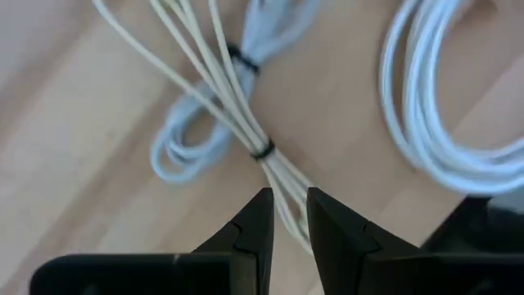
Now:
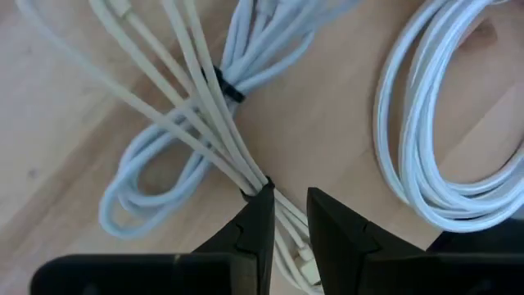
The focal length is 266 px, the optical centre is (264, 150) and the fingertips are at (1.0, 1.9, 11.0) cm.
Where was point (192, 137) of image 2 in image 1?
[215, 106]
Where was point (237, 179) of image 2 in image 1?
[247, 144]
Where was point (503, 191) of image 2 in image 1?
[519, 156]
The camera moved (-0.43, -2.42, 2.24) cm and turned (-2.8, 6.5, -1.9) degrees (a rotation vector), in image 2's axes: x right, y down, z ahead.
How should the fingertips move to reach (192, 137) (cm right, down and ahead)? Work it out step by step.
Same point in image 1: (215, 106)
Lens distortion: small
Corrected for the turn = (215, 106) rotated by (2.8, -6.5, 1.9) degrees = (184, 89)
Parallax in y = 89 − 137 = -48 px
Pixels from centre = 89 − 150 = -61 px
Depth = (focal length × move down − pixels from centre × move ahead) ÷ parallax = (266 × (-2.42) − (-61) × 2.24) ÷ (-48) = (-643.72 − (-136.64)) ÷ (-48) = -507.08 ÷ (-48) = 10.6 cm
Right of the camera = (x − centre x) × depth ÷ focal length = (192 − 264) × 10.6 ÷ 266 = -2.9 cm
Down from the camera = (y − centre y) × depth ÷ focal length = (137 − 150) × 10.6 ÷ 266 = -0.5 cm
Offset = (right, down, depth) − fingertips = (-2.9, -0.5, 10.6) − (1.0, 1.9, 11.0) = (-3.9, -2.4, -0.4) cm
Between the fingers? no
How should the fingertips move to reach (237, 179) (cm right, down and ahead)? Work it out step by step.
Same point in image 1: (247, 144)
Lens distortion: small
Corrected for the turn = (247, 144) rotated by (2.8, -6.5, 1.9) degrees = (217, 130)
Parallax in y = 130 − 179 = -49 px
Pixels from centre = 130 − 150 = -20 px
Depth = (focal length × move down − pixels from centre × move ahead) ÷ parallax = (266 × (-2.42) − (-20) × 2.24) ÷ (-49) = (-643.72 − (-44.8)) ÷ (-49) = -598.92 ÷ (-49) = 12.2 cm
Right of the camera = (x − centre x) × depth ÷ focal length = (237 − 264) × 12.2 ÷ 266 = -1.2 cm
Down from the camera = (y − centre y) × depth ÷ focal length = (179 − 150) × 12.2 ÷ 266 = 1.3 cm
Offset = (right, down, depth) − fingertips = (-1.2, 1.3, 12.2) − (1.0, 1.9, 11.0) = (-2.2, -0.6, 1.2) cm
Between the fingers? maybe
